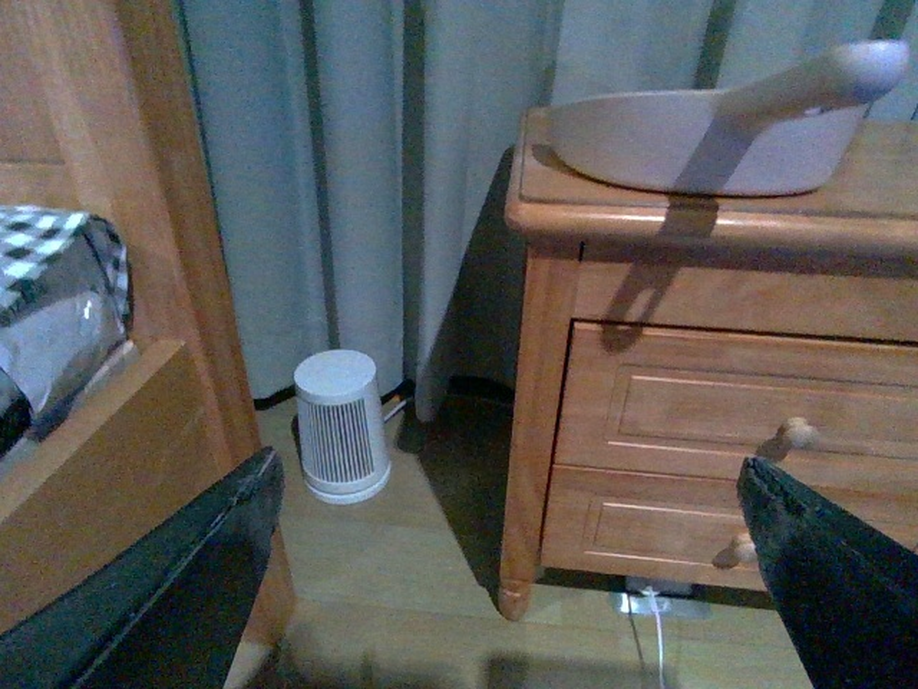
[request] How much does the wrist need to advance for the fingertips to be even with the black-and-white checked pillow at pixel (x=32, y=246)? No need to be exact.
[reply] 24 cm
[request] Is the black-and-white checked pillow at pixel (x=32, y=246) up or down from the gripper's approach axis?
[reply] down
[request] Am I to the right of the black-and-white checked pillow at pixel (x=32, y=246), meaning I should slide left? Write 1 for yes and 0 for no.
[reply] 1
